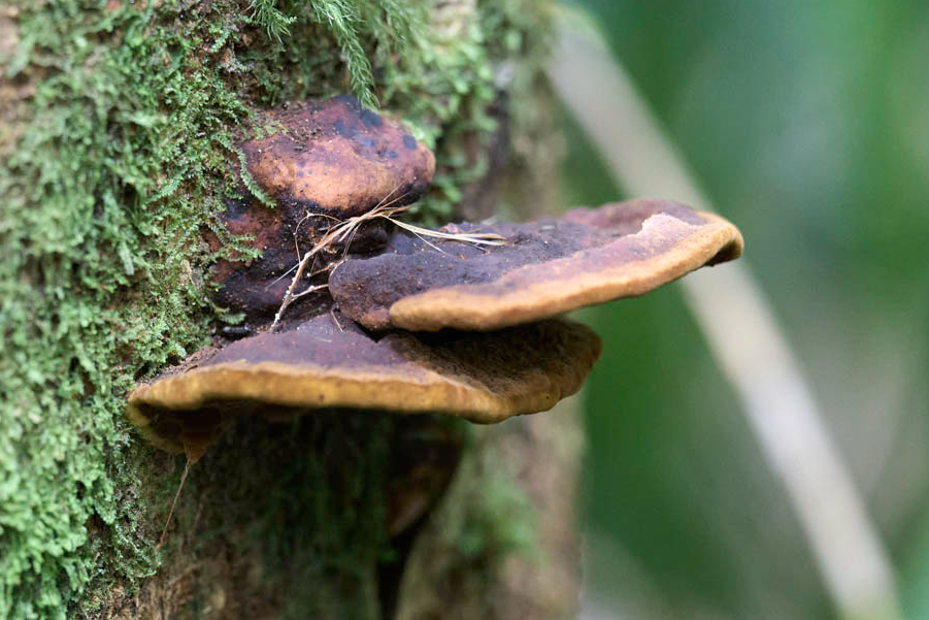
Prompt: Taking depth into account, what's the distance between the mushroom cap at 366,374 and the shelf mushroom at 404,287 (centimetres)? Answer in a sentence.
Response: distance from the mushroom cap at 366,374 to the shelf mushroom at 404,287 is roughly 2.2 cm

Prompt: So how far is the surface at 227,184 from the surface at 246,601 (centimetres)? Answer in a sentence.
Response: The segment joining the surface at 227,184 and the surface at 246,601 has a length of 7.4 cm.

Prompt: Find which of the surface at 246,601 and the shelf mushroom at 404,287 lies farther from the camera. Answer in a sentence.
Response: Between the shelf mushroom at 404,287 and the surface at 246,601, the one that lies farther from the camera is the surface at 246,601.

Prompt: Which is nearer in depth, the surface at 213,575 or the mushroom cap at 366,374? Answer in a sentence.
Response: Of the surface at 213,575 and the mushroom cap at 366,374, the lower depth value goes to the mushroom cap at 366,374.

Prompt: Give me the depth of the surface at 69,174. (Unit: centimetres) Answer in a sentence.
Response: From the viewpoint of this photo, the surface at 69,174 is 19.5 cm away.

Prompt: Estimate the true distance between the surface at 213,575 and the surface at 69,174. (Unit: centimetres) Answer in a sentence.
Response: The straight-line distance between the surface at 213,575 and the surface at 69,174 is 7.2 cm.

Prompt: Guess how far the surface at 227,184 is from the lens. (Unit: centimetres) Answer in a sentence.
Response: The surface at 227,184 sits 21.1 cm from the camera.

